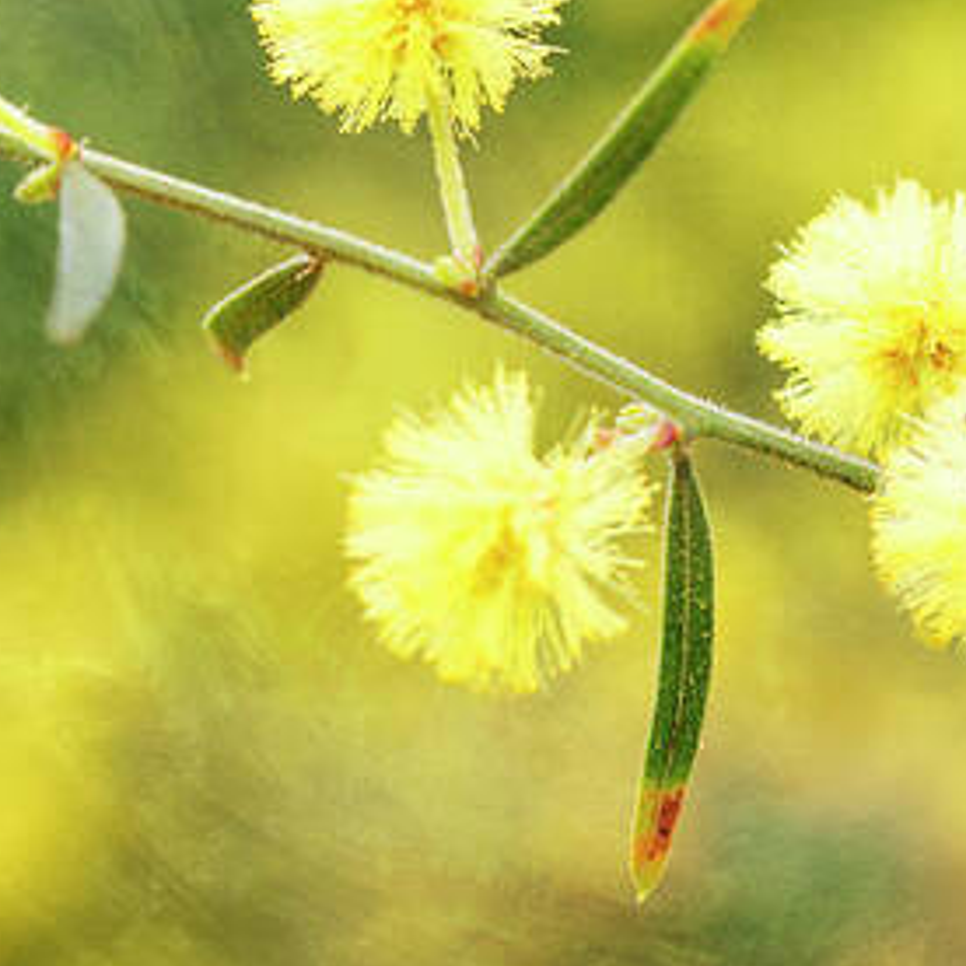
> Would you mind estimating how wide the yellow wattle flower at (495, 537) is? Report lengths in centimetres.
1.0 cm
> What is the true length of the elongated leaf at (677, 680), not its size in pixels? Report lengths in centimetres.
1.6 cm
